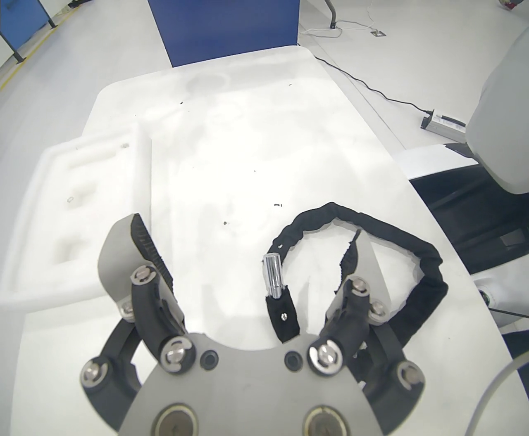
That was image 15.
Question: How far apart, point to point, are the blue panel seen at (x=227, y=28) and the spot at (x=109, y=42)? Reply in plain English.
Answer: Looks like 292 centimetres.

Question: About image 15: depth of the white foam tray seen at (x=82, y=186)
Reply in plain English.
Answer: Approximately 31 centimetres.

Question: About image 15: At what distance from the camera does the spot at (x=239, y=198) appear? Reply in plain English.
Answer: About 31 centimetres.

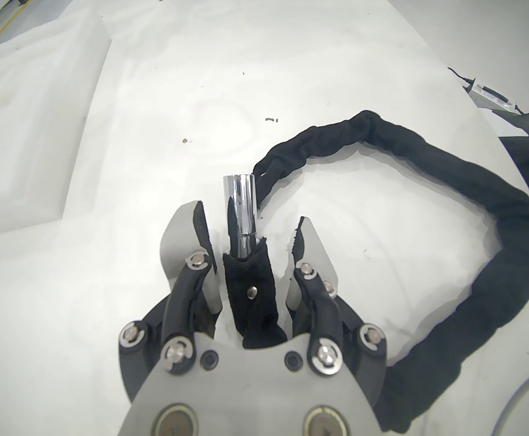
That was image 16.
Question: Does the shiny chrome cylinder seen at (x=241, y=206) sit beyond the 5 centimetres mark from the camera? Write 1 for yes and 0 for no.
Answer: 1

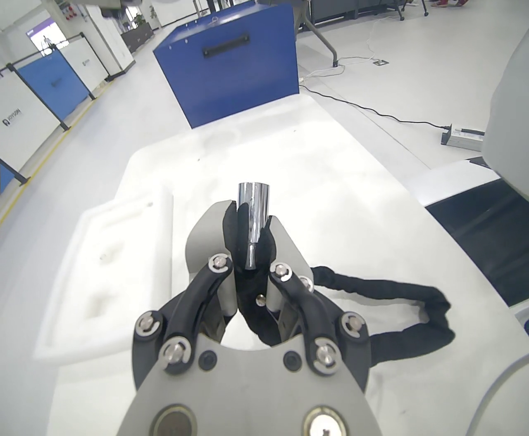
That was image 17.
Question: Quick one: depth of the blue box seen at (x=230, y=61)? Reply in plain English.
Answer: It's 57 centimetres away.

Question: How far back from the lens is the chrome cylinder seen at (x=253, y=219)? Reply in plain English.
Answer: That's 12 centimetres.

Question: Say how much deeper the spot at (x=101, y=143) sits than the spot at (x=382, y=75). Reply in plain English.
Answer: Just about 63 centimetres.

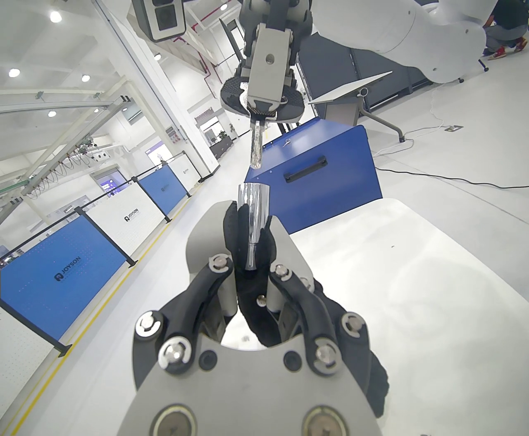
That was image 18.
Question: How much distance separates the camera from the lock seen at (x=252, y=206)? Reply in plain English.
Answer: Around 12 centimetres.

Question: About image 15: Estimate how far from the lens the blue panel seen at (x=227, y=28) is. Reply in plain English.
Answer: It's about 53 centimetres away.

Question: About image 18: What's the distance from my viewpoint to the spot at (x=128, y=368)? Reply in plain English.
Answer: Looks like 136 centimetres.

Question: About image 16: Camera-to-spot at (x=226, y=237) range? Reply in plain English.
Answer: Approximately 14 centimetres.

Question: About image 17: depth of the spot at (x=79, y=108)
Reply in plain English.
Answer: Close to 367 centimetres.

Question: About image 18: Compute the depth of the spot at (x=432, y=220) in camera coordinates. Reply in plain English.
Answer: 116 centimetres.

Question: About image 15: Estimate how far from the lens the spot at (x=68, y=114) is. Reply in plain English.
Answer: 155 centimetres from the camera.

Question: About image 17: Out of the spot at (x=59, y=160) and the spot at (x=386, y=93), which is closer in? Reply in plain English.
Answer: The spot at (x=386, y=93) is in front.

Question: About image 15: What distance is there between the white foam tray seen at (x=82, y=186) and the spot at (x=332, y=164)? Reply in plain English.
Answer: roughly 41 centimetres

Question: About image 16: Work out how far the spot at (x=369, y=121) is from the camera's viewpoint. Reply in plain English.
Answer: Somewhere near 15 centimetres.

